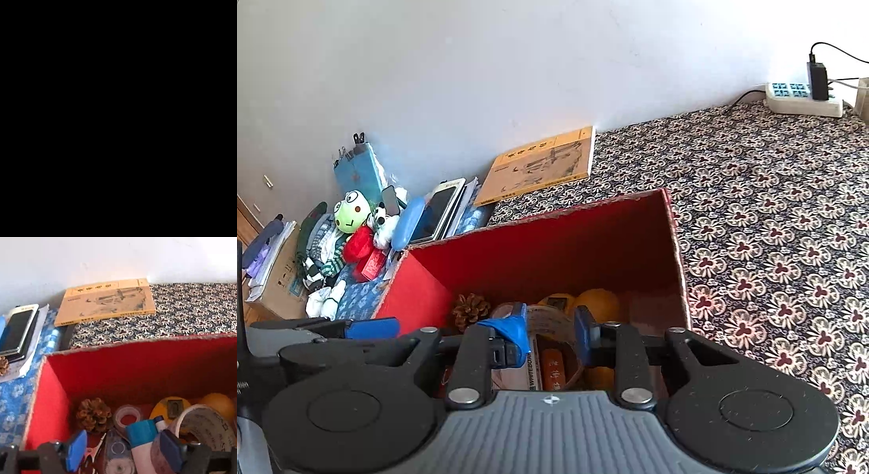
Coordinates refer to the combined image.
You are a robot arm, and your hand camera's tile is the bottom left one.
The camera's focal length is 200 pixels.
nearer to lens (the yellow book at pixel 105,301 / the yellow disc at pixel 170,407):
The yellow disc
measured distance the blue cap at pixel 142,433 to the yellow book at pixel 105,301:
37.6 cm
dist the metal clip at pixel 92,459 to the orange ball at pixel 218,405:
17.8 cm
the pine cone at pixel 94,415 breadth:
5.1 cm
